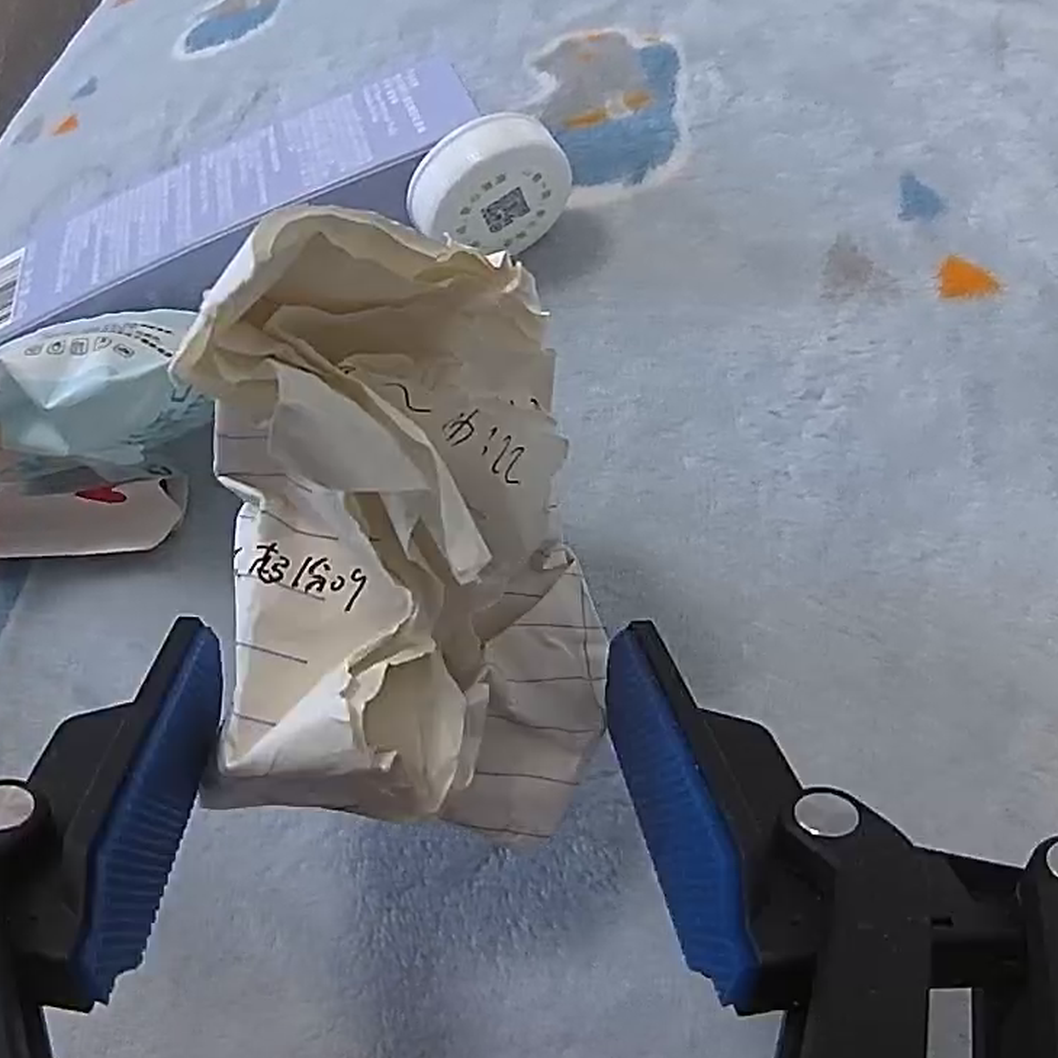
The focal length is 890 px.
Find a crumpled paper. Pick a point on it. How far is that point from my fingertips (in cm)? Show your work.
Where the fingertips would meet: pixel (424, 661), depth ≈ 12.9 cm
Crumpled paper: pixel (401, 518), depth ≈ 10.1 cm
Forward = object depth - fingertip depth = 10.1 - 12.9 = -2.8 cm
Right of the fingertips ≈ -0.3 cm
Down from the fingertips ≈ -2.5 cm
Straight-line distance = √(forward² + right² + down²) = √((-2.8)² + (-0.3)² + (-2.5)²) = 3.8 cm
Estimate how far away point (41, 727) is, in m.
0.178
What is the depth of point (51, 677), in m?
0.186
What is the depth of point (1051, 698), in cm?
11.8
